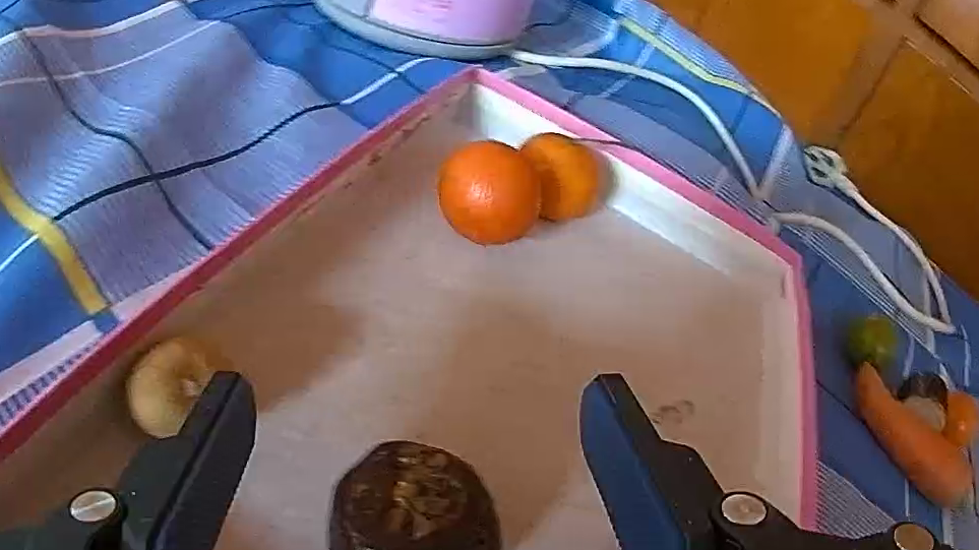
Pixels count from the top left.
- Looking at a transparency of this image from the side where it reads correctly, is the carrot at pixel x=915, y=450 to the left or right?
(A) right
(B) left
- A
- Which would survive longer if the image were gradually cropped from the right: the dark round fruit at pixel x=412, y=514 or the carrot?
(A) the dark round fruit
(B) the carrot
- A
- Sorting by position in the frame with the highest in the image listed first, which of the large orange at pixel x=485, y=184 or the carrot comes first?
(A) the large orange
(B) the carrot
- A
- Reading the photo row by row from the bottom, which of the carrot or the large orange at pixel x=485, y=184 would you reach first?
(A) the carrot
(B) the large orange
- A
